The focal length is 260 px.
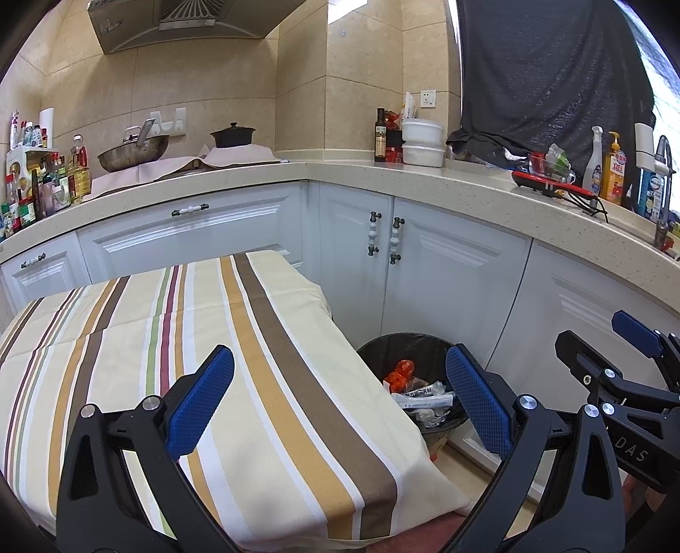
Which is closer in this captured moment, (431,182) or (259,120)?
(431,182)

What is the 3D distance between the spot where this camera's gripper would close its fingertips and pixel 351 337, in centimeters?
82.6

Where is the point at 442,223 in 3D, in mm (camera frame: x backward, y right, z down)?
(-511, 210, -107)

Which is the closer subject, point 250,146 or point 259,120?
point 250,146

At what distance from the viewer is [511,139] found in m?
0.74

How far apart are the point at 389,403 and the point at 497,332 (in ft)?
1.18

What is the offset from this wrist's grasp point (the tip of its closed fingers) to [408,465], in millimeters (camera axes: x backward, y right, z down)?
(-35, 54, 118)

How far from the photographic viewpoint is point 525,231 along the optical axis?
0.34m

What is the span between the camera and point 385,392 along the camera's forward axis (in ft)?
0.78

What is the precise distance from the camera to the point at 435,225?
0.53 meters

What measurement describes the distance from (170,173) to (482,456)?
3.990ft

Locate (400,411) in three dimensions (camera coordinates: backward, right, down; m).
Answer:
(-0.217, 0.055, 0.127)

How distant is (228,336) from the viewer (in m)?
0.30

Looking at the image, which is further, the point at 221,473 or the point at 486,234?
the point at 486,234

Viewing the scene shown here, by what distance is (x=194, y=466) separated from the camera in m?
0.15

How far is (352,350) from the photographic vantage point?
0.29 metres

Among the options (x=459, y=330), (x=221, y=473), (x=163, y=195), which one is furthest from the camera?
(x=163, y=195)

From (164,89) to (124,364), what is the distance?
125.8 centimetres

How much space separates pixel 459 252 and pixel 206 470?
21.04 inches

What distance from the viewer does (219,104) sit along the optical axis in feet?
3.26

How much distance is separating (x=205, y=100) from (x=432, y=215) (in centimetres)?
119.2

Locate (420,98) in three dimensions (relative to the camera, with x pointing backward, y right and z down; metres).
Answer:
(-0.969, 0.365, -0.811)

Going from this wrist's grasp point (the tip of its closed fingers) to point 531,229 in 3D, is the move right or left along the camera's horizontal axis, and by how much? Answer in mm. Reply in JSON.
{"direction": "right", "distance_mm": 303}

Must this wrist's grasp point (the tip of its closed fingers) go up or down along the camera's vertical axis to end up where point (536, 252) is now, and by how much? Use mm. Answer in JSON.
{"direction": "up", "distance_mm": 72}

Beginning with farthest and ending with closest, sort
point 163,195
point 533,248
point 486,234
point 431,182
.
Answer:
1. point 163,195
2. point 431,182
3. point 486,234
4. point 533,248

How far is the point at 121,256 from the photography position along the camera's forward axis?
1.877ft

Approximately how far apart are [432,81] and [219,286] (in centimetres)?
117.6
